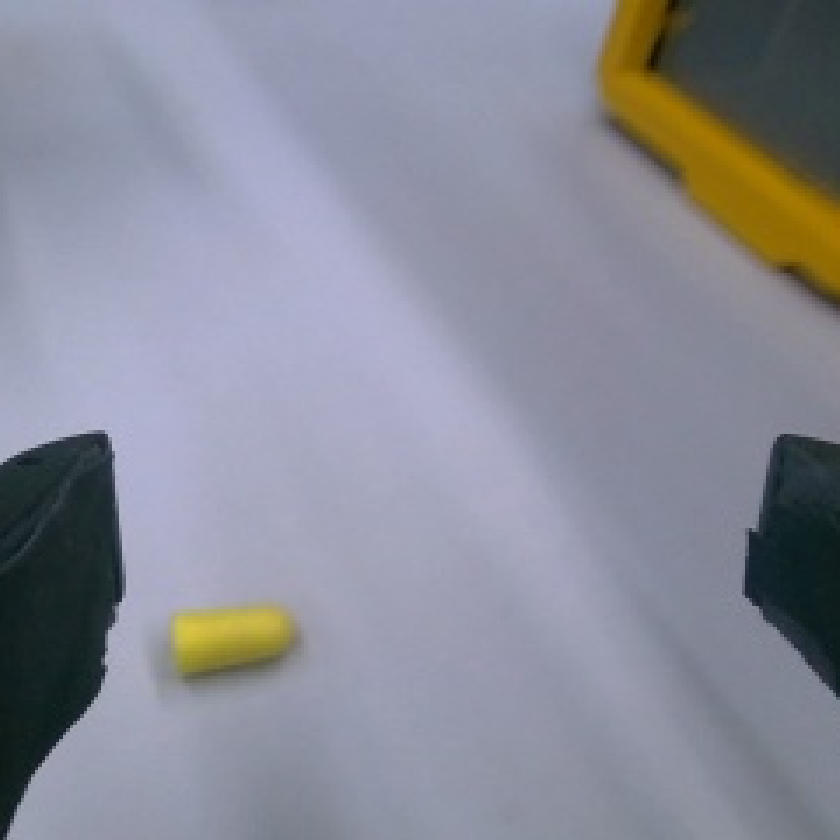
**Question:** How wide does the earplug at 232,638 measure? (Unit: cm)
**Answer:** Something like 1.2cm.

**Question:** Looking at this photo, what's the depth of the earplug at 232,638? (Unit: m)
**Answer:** About 0.151m.

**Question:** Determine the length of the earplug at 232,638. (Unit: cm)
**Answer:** My estimate is 2.6cm.

